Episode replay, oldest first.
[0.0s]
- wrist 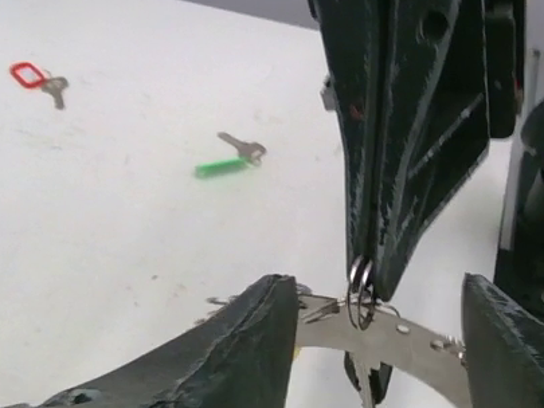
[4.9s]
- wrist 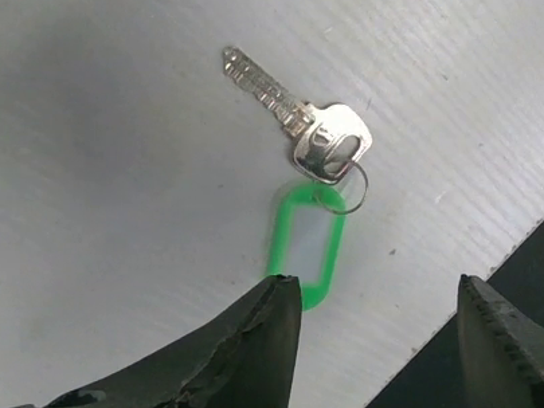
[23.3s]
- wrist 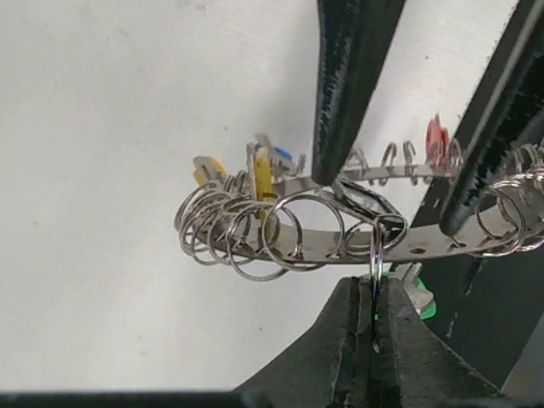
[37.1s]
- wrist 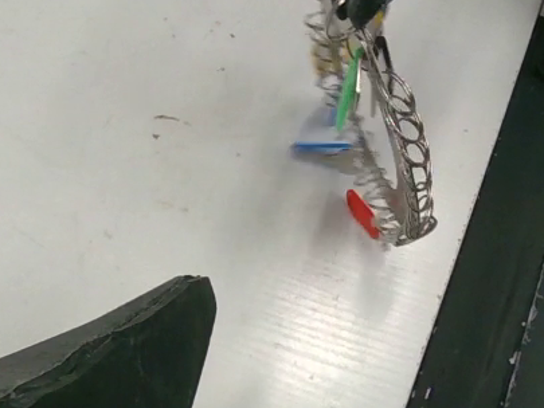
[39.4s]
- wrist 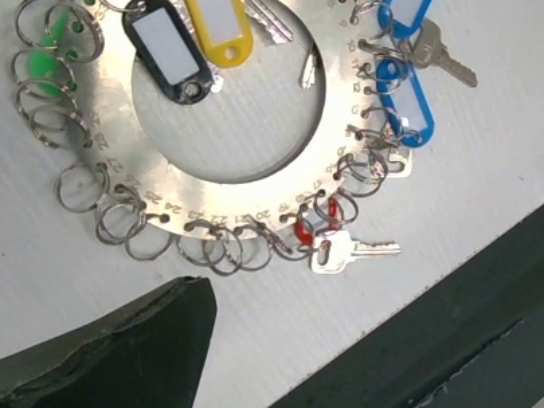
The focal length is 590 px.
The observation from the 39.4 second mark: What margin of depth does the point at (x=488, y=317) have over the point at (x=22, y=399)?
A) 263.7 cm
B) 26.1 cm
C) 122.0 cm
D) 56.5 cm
B
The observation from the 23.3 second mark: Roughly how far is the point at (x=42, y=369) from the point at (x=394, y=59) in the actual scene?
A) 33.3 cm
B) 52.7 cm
A
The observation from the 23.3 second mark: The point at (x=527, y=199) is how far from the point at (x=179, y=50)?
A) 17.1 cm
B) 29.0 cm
B
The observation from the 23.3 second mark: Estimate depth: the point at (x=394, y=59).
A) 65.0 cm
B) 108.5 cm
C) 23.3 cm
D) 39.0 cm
D
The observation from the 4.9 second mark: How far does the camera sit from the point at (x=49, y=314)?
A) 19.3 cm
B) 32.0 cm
A
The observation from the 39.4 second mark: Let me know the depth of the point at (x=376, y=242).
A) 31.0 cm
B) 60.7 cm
A
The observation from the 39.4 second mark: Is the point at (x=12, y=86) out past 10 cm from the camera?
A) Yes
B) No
A
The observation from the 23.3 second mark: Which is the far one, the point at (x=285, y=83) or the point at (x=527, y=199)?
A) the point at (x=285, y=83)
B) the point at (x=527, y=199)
A
